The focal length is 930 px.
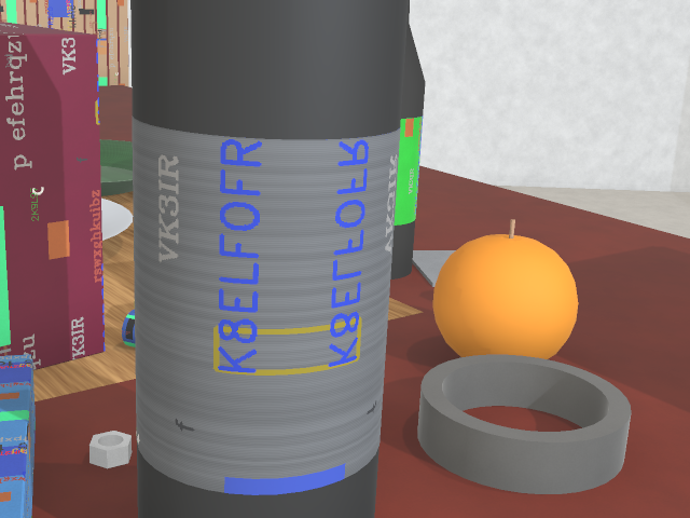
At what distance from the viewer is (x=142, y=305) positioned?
30.3 centimetres

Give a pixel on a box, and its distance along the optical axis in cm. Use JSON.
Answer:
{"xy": [4, 189], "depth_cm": 44.8}

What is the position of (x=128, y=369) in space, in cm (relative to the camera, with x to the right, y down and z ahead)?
(-11.3, 5.8, 49.0)

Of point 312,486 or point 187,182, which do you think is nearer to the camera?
point 187,182

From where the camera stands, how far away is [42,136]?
455 mm

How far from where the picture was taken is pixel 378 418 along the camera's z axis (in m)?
0.328

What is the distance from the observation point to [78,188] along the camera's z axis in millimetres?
476

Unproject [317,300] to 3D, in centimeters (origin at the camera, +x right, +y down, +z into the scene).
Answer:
(-0.8, 1.3, 28.6)

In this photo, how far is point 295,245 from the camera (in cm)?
27.8

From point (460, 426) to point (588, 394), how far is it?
8.4 cm

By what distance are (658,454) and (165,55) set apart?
29.1 cm

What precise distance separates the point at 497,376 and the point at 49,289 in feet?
0.759

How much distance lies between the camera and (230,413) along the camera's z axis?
0.292 meters

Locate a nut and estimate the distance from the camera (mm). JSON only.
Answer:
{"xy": [110, 449], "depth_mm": 389}

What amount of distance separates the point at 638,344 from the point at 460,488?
0.726 ft

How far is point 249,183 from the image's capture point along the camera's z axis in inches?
10.69

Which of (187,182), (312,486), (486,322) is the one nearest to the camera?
(187,182)

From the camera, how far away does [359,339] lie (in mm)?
301
